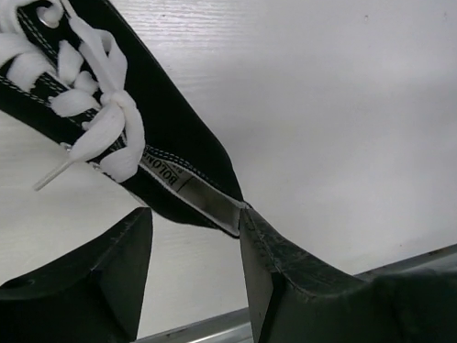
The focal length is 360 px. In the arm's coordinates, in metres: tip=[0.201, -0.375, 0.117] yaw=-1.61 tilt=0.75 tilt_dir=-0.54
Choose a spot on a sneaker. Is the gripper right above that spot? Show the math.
Sneaker: pixel (16, 25)
Going straight down, the gripper lands at: (162, 187)
Gap right in the picture ≈ -0.059 m
Gap up in the picture ≈ 0.076 m
Picture right, in the arm's axes = (cos(yaw), sin(yaw)) = (cos(-1.61), sin(-1.61)) = (-0.039, -0.999)
Picture up, in the arm's axes = (-sin(yaw), cos(yaw)) = (0.999, -0.039)
Move = gap right · picture right + gap up · picture up = -0.059 · (-0.039, -0.999) + 0.076 · (0.999, -0.039) = (0.078, 0.056) m
Target = tip + move = (0.201, -0.375) + (0.078, 0.056) = (0.279, -0.319) m
Length of the move = √(0.078² + 0.056²) = 0.096 m
Lined up (within 0.02 m)? 0.096 ≥ 0.02, so no
